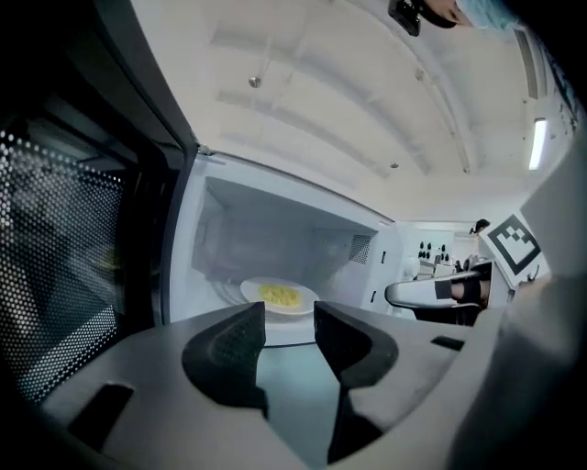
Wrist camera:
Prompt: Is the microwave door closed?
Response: No, it's open.

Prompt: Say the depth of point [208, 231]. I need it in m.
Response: 0.33

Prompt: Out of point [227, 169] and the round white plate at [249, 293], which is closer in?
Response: point [227, 169]

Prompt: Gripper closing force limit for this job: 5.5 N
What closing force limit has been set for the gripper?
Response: 5.5 N

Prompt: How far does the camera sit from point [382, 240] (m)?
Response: 0.24

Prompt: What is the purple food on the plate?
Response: The food is yellow, not purple.

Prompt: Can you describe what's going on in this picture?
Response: A wide-angle view past two dark gripper fingers shows an open microwave with a plate of yellow food inside, in a bright white room.

